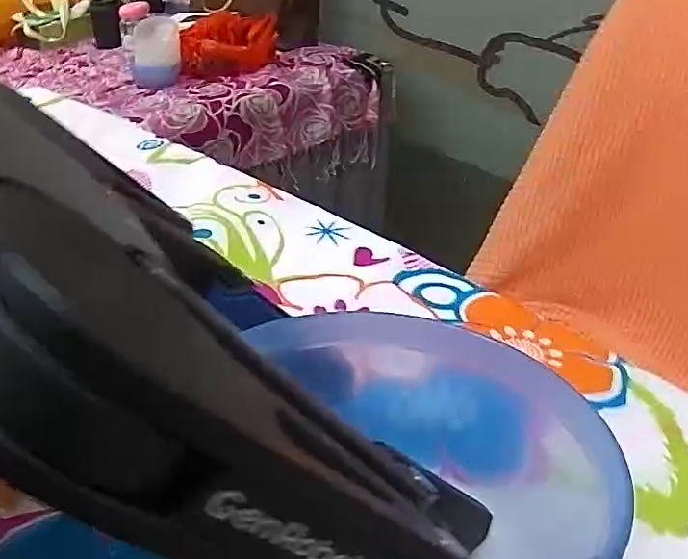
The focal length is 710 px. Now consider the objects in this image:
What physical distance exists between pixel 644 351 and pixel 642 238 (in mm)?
111

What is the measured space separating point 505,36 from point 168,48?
625 mm

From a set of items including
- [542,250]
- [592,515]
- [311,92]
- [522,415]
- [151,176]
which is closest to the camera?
[592,515]

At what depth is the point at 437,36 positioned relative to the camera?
1416mm

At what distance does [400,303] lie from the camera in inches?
11.48

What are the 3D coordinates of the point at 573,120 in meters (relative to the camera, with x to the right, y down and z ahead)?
(0.224, -0.163, 0.680)

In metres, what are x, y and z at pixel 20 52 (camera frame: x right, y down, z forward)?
(-0.736, -0.537, 1.473)

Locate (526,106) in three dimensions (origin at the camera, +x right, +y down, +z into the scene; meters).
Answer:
(0.345, -0.342, 1.335)

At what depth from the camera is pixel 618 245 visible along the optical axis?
665mm

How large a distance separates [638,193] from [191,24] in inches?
38.16

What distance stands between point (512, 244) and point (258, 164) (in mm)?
621

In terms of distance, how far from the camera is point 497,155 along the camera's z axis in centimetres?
142.0

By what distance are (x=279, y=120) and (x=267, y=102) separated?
0.047m

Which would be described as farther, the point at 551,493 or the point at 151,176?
the point at 151,176

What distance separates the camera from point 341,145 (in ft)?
4.554

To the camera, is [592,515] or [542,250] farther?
[542,250]

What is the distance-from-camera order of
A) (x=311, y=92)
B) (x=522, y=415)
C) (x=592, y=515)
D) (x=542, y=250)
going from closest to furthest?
(x=592, y=515)
(x=522, y=415)
(x=542, y=250)
(x=311, y=92)

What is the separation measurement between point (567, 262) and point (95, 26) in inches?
47.73

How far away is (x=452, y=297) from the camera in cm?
29.7

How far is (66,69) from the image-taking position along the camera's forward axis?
1333 millimetres

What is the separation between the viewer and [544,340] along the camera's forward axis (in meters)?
0.274

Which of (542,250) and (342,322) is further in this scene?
(542,250)

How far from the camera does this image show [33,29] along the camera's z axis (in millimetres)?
1461
